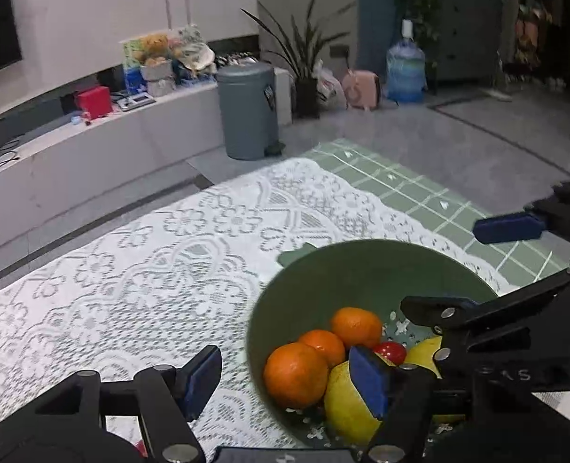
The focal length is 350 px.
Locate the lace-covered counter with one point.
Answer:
(119, 274)

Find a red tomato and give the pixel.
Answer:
[391, 352]

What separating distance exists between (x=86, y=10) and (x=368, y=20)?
1.75 meters

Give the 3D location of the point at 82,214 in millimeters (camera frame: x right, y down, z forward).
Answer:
(-838, -89, 1289)

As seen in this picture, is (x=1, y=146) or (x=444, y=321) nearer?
(x=444, y=321)

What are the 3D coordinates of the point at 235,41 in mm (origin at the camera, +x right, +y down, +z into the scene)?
(-261, -1031, 1678)

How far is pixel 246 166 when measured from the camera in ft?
4.90

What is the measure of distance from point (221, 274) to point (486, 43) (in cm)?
336.1

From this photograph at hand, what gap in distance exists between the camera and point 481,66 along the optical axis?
2603mm

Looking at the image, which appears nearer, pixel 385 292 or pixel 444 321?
pixel 444 321

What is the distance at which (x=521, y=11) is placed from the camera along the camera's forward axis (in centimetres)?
309.9

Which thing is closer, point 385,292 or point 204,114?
point 385,292

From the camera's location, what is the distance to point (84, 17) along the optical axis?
115.5 cm

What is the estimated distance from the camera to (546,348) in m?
0.09

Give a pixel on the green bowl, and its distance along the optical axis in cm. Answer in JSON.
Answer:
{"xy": [321, 274], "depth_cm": 29.0}

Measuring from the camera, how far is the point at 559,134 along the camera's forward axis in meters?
2.00

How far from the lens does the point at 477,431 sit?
0.188ft

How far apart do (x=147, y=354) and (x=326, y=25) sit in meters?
2.14

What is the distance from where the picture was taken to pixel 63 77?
1247mm

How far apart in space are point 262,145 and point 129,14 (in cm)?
91.9
